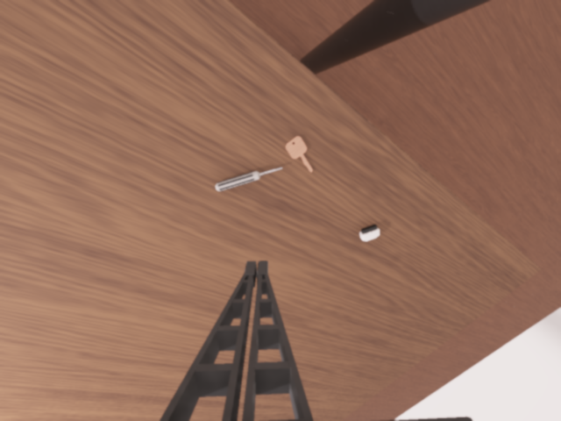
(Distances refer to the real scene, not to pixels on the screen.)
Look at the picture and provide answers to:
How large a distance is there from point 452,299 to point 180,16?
32.79 inches

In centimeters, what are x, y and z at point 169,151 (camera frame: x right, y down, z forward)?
(-15.5, -8.3, 28.5)

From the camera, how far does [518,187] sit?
1586mm

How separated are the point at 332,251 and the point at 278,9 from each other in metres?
1.071

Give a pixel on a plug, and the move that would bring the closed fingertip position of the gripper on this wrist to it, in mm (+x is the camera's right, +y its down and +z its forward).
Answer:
(369, 232), offset (188, 5, 256)

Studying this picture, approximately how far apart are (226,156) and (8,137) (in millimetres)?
258

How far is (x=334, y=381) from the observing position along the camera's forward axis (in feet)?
2.251

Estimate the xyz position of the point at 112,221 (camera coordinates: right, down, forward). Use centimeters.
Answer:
(-26.0, 1.7, 31.7)

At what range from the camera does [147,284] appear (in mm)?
381

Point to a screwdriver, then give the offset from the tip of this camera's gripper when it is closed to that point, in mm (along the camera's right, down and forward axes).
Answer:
(241, 180), offset (-43, -84, 167)

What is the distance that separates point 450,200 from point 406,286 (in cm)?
23.6

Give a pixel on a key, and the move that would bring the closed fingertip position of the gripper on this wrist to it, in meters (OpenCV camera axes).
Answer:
[297,150], offset (0.042, -0.130, 0.170)

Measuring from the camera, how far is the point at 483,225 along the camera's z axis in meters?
0.458

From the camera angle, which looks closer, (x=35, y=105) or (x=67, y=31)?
(x=67, y=31)

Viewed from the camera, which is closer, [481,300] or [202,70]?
[202,70]

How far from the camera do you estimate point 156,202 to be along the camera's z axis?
0.314 m

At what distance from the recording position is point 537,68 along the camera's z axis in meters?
1.189

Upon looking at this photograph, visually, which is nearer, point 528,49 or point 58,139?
point 58,139

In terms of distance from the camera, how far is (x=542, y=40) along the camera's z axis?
3.683 ft

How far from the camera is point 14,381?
439mm
